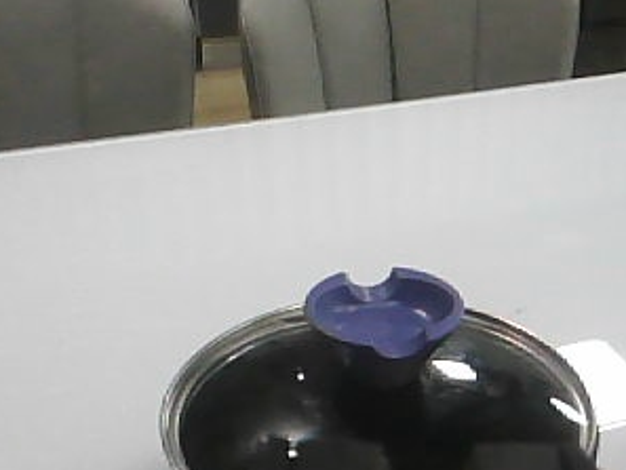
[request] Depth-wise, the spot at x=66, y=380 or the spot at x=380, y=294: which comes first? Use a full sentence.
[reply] Of the spot at x=380, y=294 and the spot at x=66, y=380, the one nearer the lens is the spot at x=380, y=294.
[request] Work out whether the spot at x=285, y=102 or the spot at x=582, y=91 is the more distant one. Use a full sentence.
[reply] Checking the spot at x=285, y=102 against the spot at x=582, y=91, the farther from the camera turns out to be the spot at x=285, y=102.
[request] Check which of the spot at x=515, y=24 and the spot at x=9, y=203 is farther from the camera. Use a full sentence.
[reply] From the camera's viewpoint, the farther of the spot at x=515, y=24 and the spot at x=9, y=203 is the spot at x=515, y=24.
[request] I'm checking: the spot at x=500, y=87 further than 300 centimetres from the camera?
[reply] no
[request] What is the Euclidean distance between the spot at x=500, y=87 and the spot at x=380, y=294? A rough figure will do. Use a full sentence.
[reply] The segment joining the spot at x=500, y=87 and the spot at x=380, y=294 has a length of 109 centimetres.
